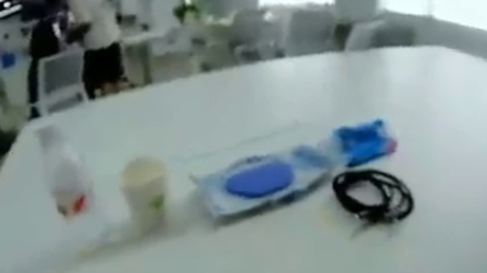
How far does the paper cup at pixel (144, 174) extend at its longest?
About 10.1 cm.

